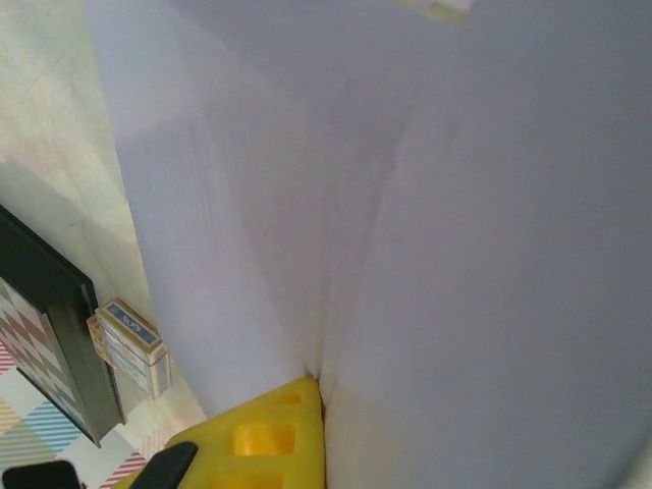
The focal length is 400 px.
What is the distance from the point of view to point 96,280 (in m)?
0.329

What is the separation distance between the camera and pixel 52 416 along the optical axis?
686mm

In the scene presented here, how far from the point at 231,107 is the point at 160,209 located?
0.089 m

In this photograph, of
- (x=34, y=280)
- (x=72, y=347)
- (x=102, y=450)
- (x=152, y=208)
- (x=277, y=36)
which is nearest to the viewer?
(x=277, y=36)

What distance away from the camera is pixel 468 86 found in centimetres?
9.5

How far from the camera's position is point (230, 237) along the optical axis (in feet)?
0.586

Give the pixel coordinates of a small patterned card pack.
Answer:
[130,344]

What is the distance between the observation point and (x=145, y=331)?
306 millimetres

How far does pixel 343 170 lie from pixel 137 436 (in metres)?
0.629

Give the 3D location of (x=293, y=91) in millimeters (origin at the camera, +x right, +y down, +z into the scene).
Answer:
(-9, -49, 125)

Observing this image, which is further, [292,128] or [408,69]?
[292,128]

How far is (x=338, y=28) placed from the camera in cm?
10.8

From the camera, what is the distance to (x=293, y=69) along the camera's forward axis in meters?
0.122

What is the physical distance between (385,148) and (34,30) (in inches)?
7.43

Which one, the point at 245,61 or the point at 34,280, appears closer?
the point at 245,61

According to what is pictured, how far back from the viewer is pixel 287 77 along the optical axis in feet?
0.408

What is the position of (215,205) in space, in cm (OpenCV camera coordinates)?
(-4.7, -1.8, 17.6)

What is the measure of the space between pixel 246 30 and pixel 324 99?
0.115 ft
